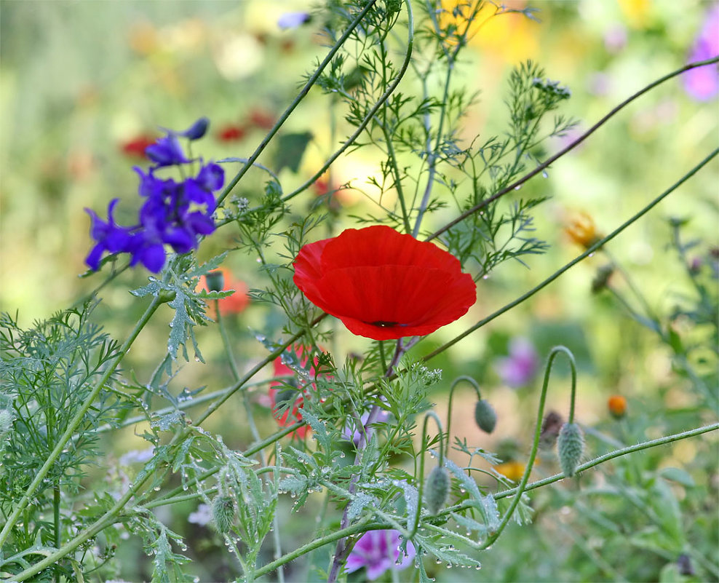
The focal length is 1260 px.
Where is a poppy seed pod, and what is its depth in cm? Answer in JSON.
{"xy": [570, 447], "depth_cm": 43.0}
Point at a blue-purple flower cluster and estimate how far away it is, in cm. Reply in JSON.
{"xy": [162, 207], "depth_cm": 41.7}
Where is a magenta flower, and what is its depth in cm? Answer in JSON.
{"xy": [378, 553], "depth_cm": 61.8}
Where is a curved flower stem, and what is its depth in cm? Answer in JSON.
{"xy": [537, 437], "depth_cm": 40.2}
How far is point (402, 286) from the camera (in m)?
0.474
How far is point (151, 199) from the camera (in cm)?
41.7
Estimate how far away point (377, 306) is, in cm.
47.3
